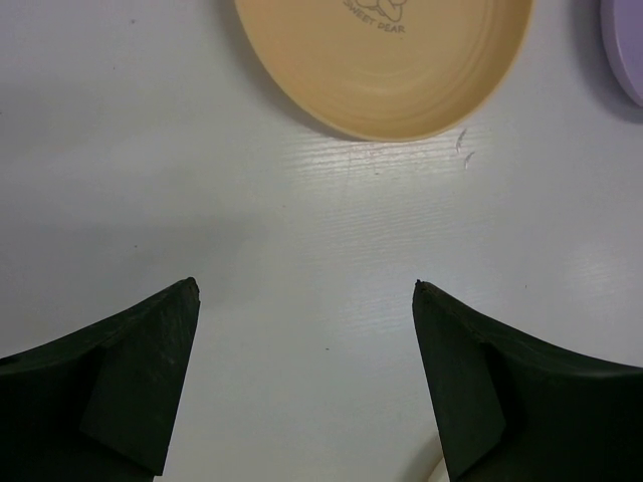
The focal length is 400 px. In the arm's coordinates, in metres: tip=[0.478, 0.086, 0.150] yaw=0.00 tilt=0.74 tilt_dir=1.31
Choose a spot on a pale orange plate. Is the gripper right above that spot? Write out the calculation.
Pale orange plate: at (383, 69)
Where the gripper would land: (271, 239)
Offset right in the image ~ 0.077 m
Offset up in the image ~ 0.114 m
Image right, in the arm's axes = (cos(yaw), sin(yaw)) = (cos(0.00), sin(0.00)) = (1.000, 0.000)
Image up, in the arm's axes = (-sin(yaw), cos(yaw)) = (0.000, 1.000)
Move = offset right * image right + offset up * image up = 0.077 * (1.000, 0.000) + 0.114 * (0.000, 1.000) = (0.077, 0.114) m
Target = tip + move = (0.478, 0.086) + (0.077, 0.114) = (0.555, 0.200) m
Length of the move = sqrt(0.077**2 + 0.114**2) = 0.138 m
Lined up (within 0.02 m)? 0.138 >= 0.02, so no
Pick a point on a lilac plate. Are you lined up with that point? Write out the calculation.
Lilac plate: at (628, 65)
Where the gripper would land: (271, 239)
Offset right in the image ~ 0.284 m
Offset up in the image ~ 0.129 m
Image right, in the arm's axes = (cos(yaw), sin(yaw)) = (cos(0.00), sin(0.00)) = (1.000, 0.000)
Image up, in the arm's axes = (-sin(yaw), cos(yaw)) = (0.000, 1.000)
Move = offset right * image right + offset up * image up = 0.284 * (1.000, 0.000) + 0.129 * (0.000, 1.000) = (0.284, 0.129) m
Target = tip + move = (0.478, 0.086) + (0.284, 0.129) = (0.762, 0.215) m
Length of the move = sqrt(0.284**2 + 0.129**2) = 0.312 m
Lined up (within 0.02 m)? 0.312 >= 0.02, so no
